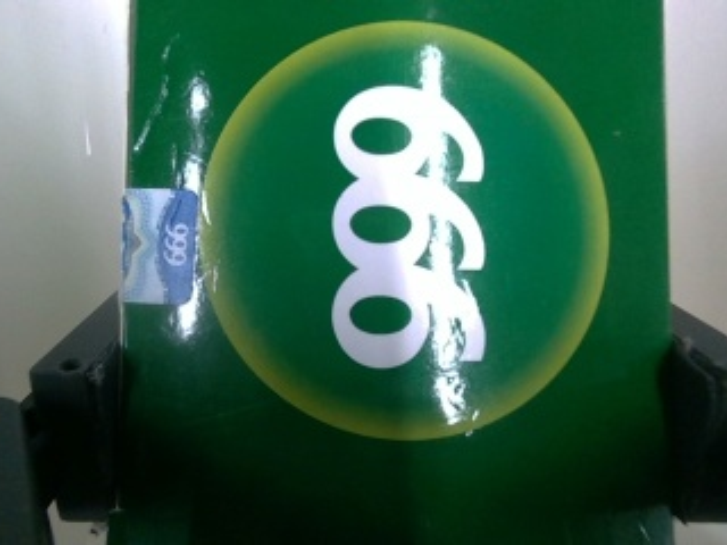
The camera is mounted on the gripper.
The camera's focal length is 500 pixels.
**Question:** camera to the green box at (x=400, y=282) distance pls
**Answer:** 7.2 cm

**Question:** Check whether the spot at pixel (x=17, y=78) lies at a greater depth than the spot at pixel (x=323, y=257).
**Answer:** yes

**Question:** Work out how far the spot at pixel (x=335, y=191) is from the green box at (x=400, y=282).
**Answer:** 1.6 cm

**Question:** What's the z-distance of the spot at pixel (x=80, y=393) from the camera?
**Answer:** 6.3 cm

**Question:** Would you say the spot at pixel (x=5, y=296) is behind the spot at pixel (x=330, y=284), depth-wise, from the camera's view?
**Answer:** yes

**Question:** How far away from the viewer does the spot at pixel (x=575, y=296) sit?
**Answer:** 7.5 cm

**Question:** Tell me if the spot at pixel (x=335, y=191) is beyond 10 cm from the camera.
**Answer:** no

